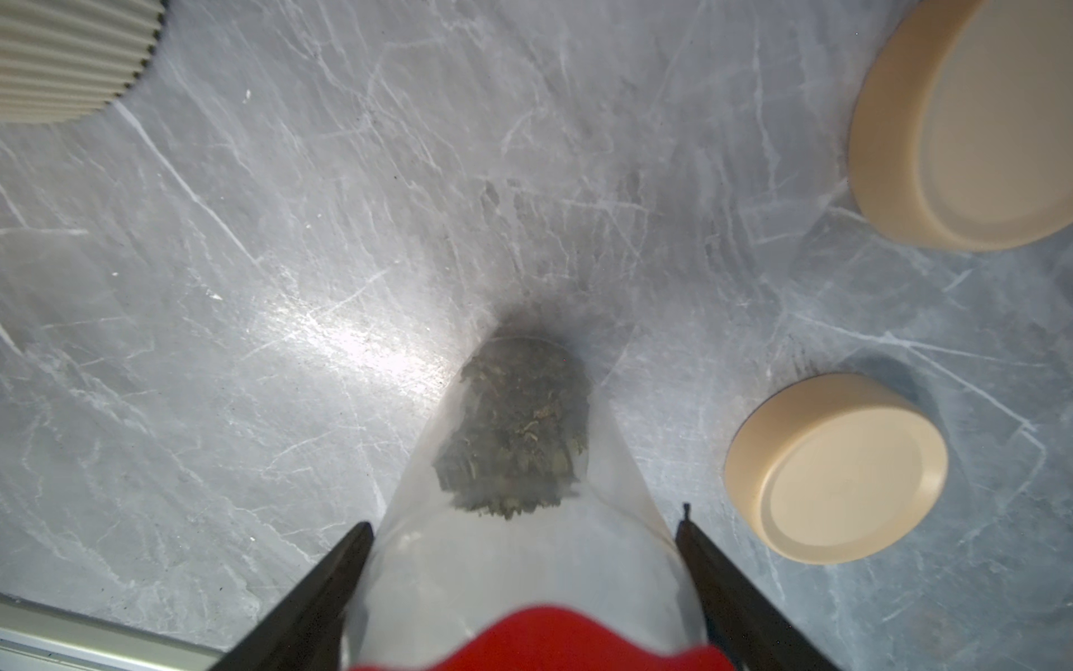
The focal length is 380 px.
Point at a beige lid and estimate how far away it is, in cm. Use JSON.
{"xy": [836, 459], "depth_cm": 15.4}
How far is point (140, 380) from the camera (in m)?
0.157
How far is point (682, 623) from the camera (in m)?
0.062
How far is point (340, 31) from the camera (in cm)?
11.8
